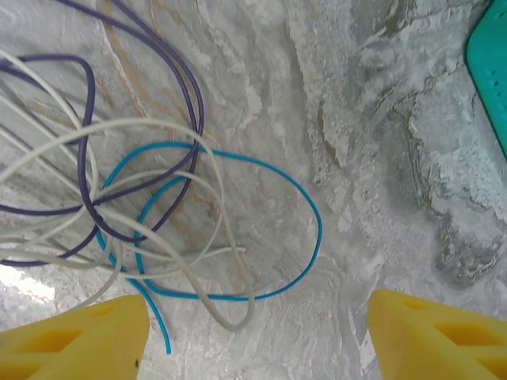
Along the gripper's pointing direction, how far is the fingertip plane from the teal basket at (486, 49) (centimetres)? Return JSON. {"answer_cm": 13.3}
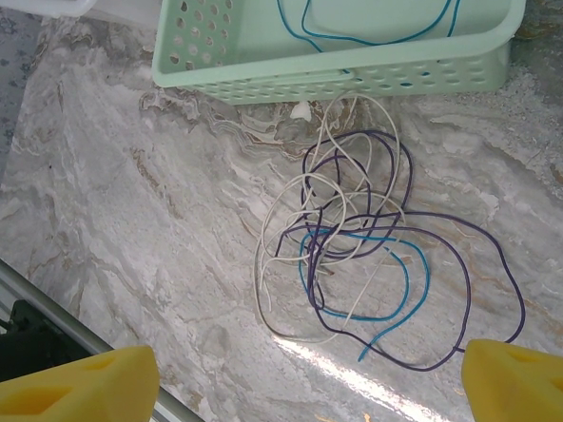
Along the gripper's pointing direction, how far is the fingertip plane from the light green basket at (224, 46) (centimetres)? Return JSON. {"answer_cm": 30.9}
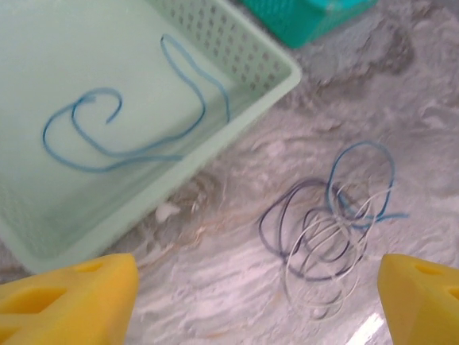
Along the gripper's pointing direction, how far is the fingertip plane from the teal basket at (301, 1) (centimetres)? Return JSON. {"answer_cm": 29.3}
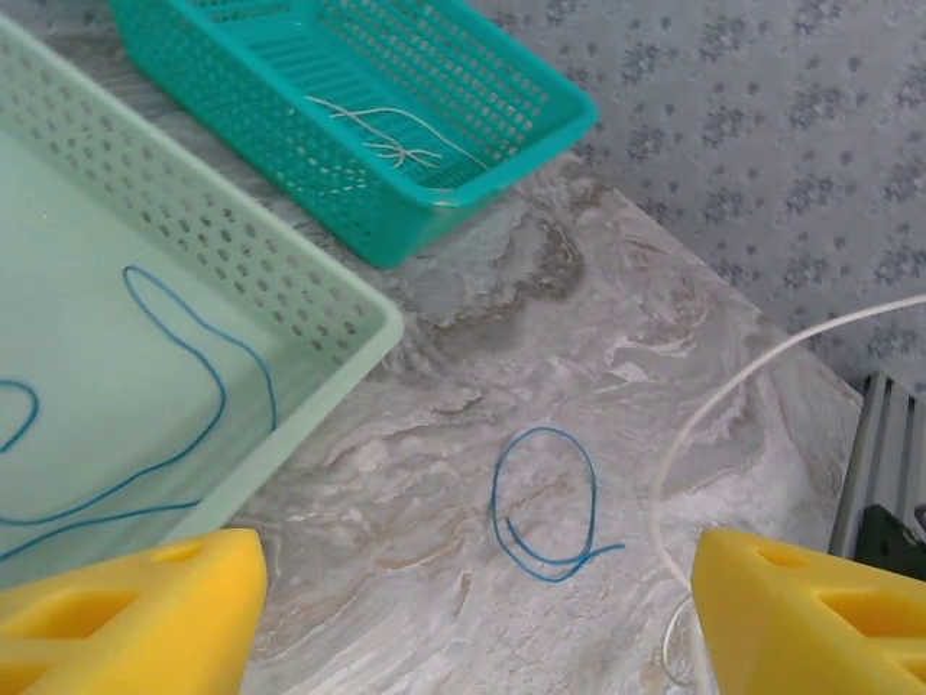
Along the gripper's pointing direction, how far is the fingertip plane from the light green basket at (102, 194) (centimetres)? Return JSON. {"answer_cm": 28.4}
